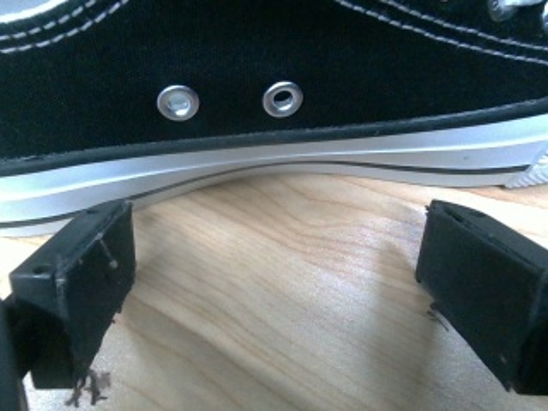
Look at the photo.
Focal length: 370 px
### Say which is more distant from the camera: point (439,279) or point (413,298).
point (413,298)

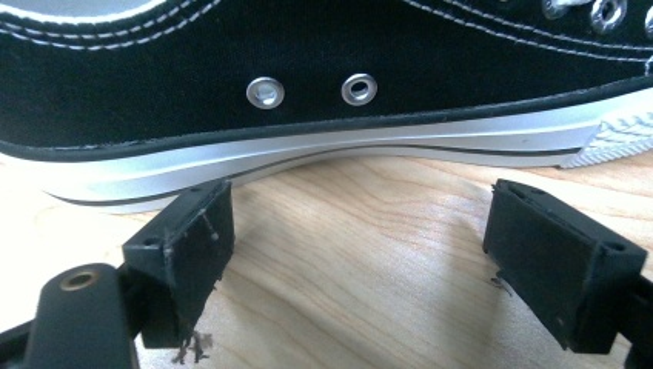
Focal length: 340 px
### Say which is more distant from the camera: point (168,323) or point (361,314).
point (361,314)

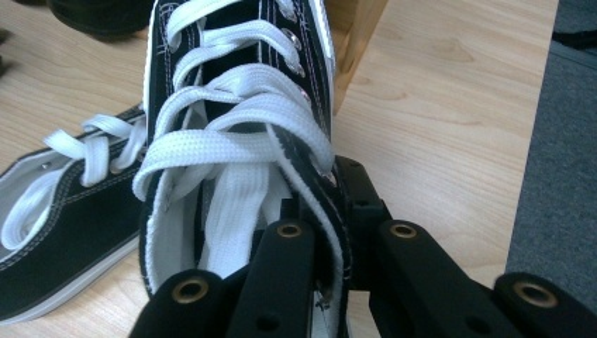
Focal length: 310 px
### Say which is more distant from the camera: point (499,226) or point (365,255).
point (499,226)

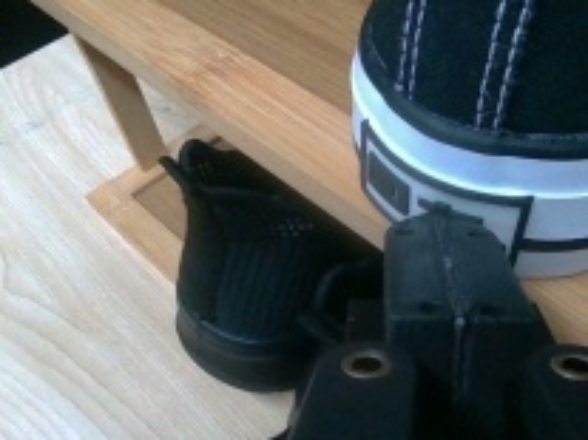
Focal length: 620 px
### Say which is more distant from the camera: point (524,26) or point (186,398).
point (186,398)

